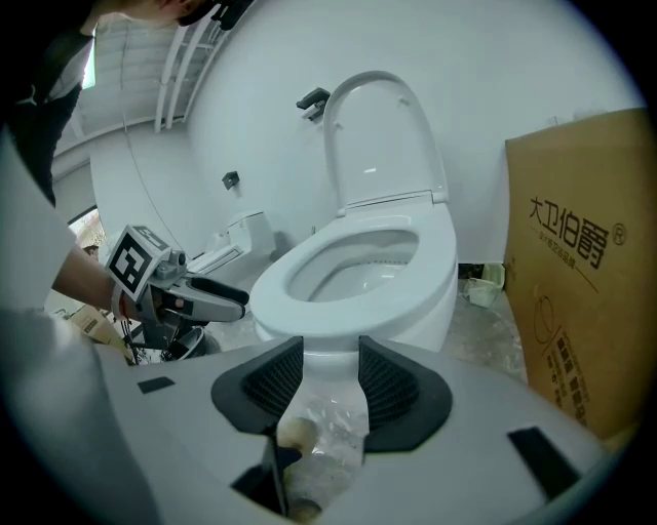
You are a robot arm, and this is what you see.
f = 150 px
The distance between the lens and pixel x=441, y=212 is 13 inches.
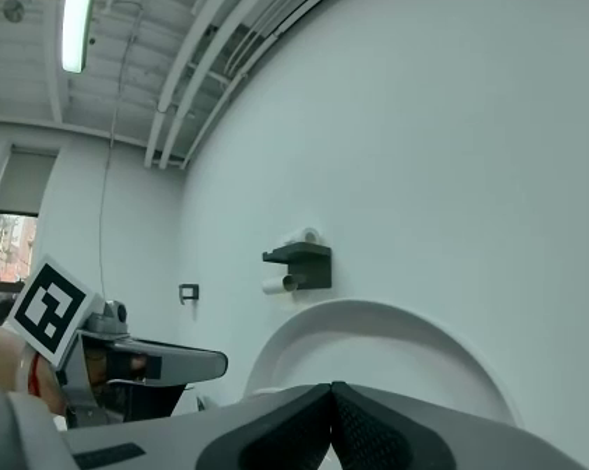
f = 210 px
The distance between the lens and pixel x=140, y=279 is 76 inches.
